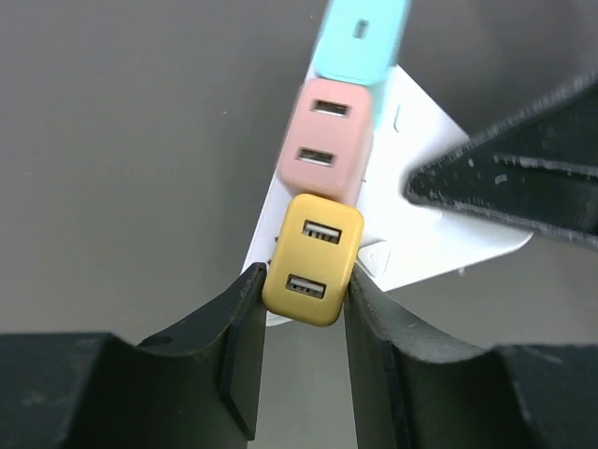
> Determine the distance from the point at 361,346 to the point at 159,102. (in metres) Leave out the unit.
0.171
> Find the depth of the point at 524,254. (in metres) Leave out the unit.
0.208
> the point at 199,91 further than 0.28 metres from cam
nope
